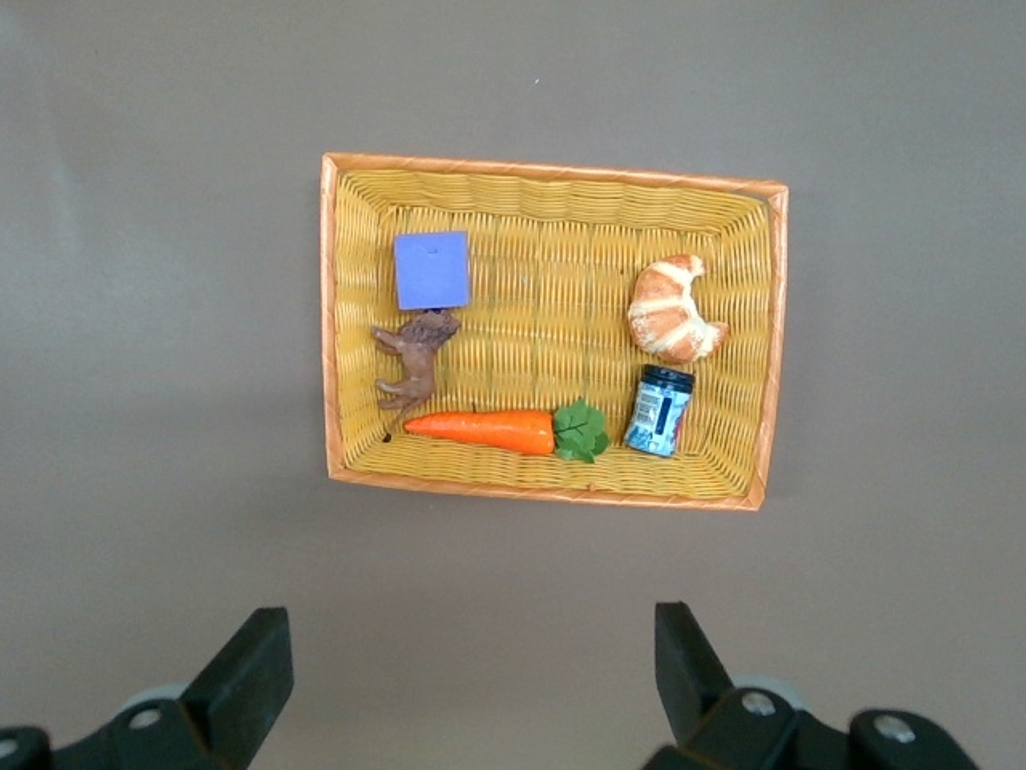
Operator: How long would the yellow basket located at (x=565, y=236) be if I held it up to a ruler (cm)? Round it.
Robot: 39 centimeters
